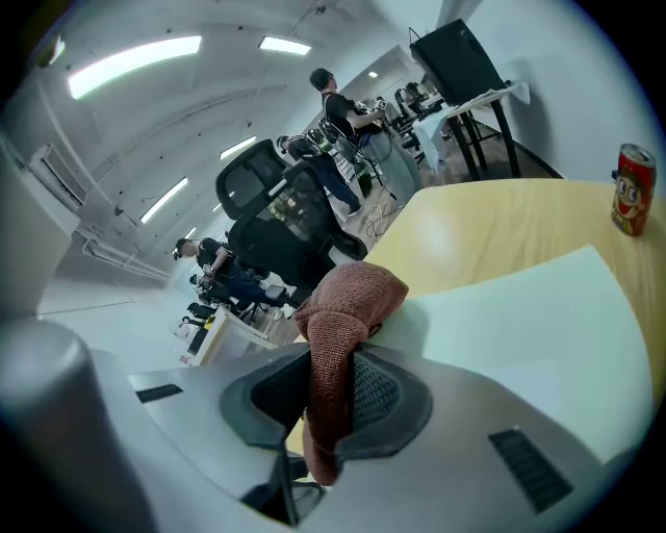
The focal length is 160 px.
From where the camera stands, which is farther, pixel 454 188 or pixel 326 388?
pixel 454 188

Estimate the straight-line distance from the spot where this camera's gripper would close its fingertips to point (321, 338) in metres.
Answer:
0.020

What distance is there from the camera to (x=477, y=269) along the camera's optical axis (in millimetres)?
162

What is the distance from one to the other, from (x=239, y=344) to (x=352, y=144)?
1849mm

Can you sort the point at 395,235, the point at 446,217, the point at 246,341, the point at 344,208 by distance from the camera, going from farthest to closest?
the point at 344,208 > the point at 246,341 > the point at 395,235 > the point at 446,217

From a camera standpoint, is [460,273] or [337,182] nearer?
[460,273]

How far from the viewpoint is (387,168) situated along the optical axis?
126.3cm

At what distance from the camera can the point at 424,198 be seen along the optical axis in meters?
0.334

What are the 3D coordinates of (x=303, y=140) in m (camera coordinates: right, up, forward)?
(-0.407, 1.747, 1.893)

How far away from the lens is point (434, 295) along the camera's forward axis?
122 millimetres

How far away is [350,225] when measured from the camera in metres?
2.463

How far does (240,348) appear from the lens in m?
1.013

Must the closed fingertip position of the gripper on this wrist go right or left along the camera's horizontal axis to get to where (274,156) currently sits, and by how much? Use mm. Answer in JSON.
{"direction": "left", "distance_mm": 227}

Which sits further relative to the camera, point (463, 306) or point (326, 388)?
point (463, 306)

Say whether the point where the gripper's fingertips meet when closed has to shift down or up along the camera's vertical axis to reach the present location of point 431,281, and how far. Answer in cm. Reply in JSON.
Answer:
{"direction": "up", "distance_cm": 2.6}

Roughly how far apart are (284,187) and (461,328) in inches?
25.05

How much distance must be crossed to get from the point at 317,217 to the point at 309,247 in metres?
0.150

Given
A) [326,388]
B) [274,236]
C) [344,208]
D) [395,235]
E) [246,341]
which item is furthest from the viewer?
[344,208]

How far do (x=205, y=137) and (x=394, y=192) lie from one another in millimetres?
4508

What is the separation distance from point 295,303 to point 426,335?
2.931 ft

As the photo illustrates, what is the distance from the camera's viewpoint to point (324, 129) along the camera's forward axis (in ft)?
3.719

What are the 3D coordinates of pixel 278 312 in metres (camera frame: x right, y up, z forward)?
(-0.812, -0.758, 2.257)

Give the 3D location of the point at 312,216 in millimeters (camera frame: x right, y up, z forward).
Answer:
(-89, 215, 704)

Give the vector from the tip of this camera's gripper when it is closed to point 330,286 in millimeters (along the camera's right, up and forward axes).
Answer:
(6, 36, 6)

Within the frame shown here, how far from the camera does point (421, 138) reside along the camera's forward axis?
1.011 metres

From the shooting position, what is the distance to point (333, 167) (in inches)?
87.10

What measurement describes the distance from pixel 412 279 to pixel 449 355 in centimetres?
15.2
